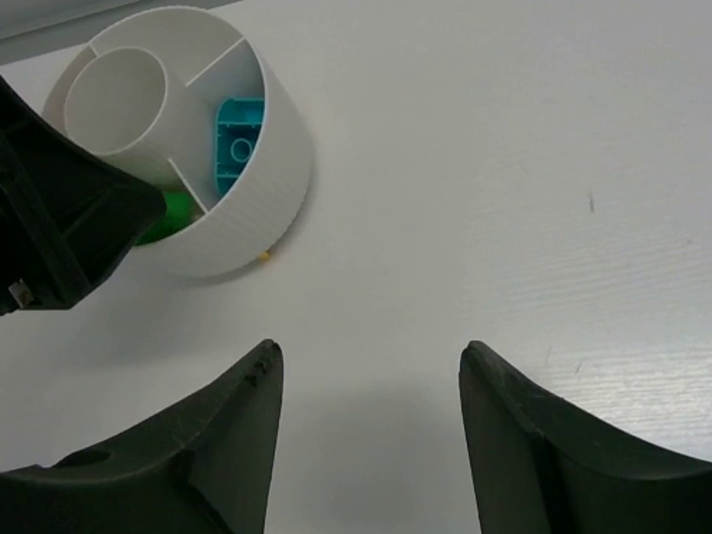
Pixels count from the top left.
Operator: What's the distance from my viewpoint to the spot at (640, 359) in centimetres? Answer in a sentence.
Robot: The distance between the lens and the spot at (640, 359) is 29.7 centimeters.
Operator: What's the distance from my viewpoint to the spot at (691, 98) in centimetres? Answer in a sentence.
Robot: The distance between the lens and the spot at (691, 98) is 32.4 centimeters.
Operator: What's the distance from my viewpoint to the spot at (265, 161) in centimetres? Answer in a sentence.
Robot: The distance between the lens and the spot at (265, 161) is 29.7 centimeters.
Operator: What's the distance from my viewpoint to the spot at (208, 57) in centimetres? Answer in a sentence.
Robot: The distance between the lens and the spot at (208, 57) is 35.2 centimeters.
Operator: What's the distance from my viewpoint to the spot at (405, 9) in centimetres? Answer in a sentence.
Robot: The distance between the lens and the spot at (405, 9) is 39.4 centimeters.
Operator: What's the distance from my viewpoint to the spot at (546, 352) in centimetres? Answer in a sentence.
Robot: The distance between the lens and the spot at (546, 352) is 31.1 centimeters.
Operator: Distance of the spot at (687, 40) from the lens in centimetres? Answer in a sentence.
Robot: The spot at (687, 40) lies at roughly 33.4 centimeters from the camera.
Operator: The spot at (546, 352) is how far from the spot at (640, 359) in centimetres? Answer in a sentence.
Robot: From the spot at (640, 359) to the spot at (546, 352) it is 4.9 centimeters.
